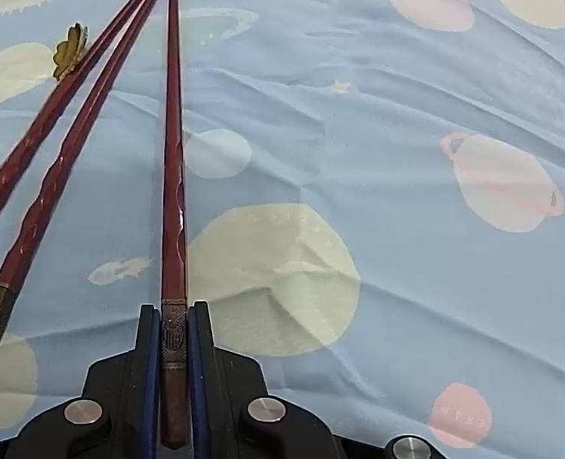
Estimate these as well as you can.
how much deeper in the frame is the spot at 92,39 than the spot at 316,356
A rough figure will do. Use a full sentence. The camera's distance to the spot at 92,39 is greater than its distance to the spot at 316,356 by 7 centimeters.
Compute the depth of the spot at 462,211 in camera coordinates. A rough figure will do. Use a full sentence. The range from the camera to the spot at 462,211 is 15 centimeters.
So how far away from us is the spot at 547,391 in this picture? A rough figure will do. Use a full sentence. Relative to the camera, the spot at 547,391 sits at a depth of 12 centimeters.
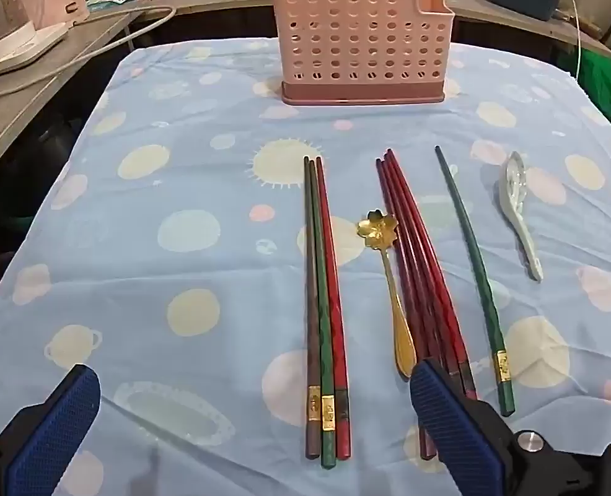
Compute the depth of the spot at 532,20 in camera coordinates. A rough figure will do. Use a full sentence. The range from the camera to the spot at 532,20 is 64 centimeters.
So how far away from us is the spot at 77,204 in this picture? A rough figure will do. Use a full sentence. Relative to the camera, the spot at 77,204 sits at a depth of 30 centimeters.
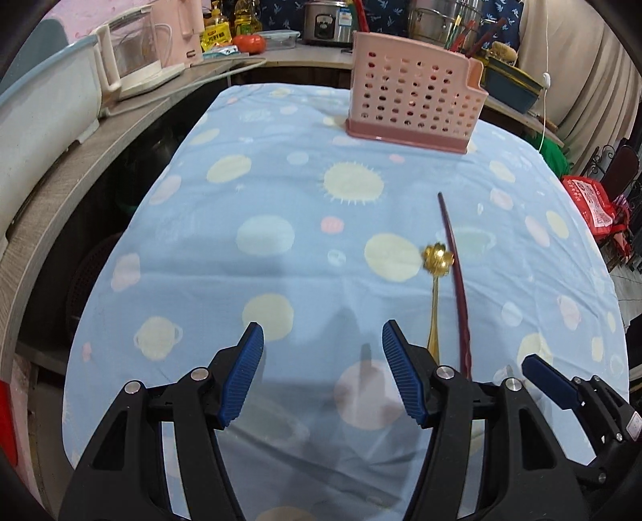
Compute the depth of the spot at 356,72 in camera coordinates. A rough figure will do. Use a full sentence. The range from the camera to the spot at 356,72 is 23 centimeters.
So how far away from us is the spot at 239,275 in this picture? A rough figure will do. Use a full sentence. Relative to the camera, the spot at 239,275 sits at a depth of 18 centimeters.
